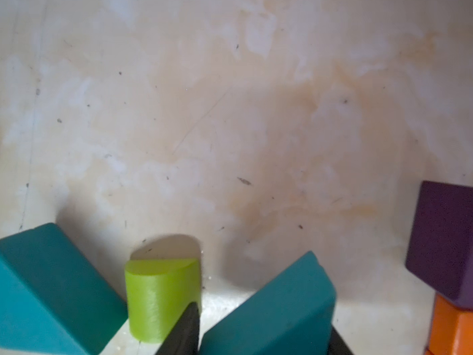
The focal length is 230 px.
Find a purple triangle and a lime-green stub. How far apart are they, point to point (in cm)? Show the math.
Purple triangle: pixel (472, 248), depth ≈ 8.3 cm
Lime-green stub: pixel (161, 297), depth ≈ 10.2 cm
Offset across the image ≈ 12.5 cm
Depth offset = 10.2 - 8.3 = 1.9 cm
Straight-line distance = √(offset across the image² + depth offset²) = √(12.5² + 1.9²) = 12.6 cm
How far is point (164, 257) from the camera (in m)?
0.115
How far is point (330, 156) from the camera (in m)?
0.109
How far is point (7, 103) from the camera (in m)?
0.109
